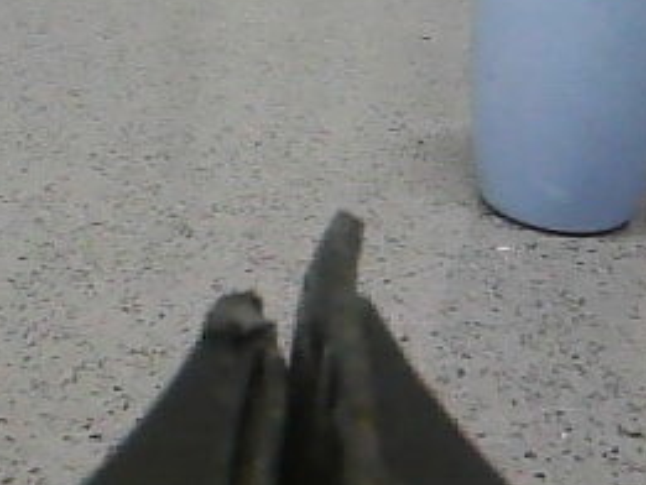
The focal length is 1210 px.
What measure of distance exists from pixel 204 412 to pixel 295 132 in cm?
38.3

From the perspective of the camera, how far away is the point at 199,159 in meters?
0.442

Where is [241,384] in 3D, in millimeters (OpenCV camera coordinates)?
(-7, 12, 102)

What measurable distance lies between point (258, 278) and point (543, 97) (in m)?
0.106

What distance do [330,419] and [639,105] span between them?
0.992 ft

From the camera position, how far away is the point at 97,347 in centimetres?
31.9

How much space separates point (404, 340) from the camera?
33.6 centimetres

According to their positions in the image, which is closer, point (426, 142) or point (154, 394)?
point (154, 394)

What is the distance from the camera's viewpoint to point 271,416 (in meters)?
0.108

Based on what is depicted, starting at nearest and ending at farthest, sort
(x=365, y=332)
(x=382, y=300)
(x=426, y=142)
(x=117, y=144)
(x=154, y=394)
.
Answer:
1. (x=365, y=332)
2. (x=154, y=394)
3. (x=382, y=300)
4. (x=117, y=144)
5. (x=426, y=142)

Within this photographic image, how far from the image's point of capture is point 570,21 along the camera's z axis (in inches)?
14.32

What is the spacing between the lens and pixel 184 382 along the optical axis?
0.340 feet

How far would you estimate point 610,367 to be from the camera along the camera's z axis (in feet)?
1.091

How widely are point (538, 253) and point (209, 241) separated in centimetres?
10.5

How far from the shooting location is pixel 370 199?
42.1 centimetres

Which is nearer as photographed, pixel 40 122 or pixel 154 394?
pixel 154 394

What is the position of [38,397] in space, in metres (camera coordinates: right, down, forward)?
(-0.068, 0.037, 0.297)

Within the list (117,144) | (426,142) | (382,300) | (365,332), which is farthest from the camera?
(426,142)

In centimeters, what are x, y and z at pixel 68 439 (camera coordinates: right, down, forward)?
(-5.8, 4.4, 28.3)

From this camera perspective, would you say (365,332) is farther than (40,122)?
No

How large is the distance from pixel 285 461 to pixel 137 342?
21.5cm

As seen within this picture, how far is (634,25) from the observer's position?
362 millimetres
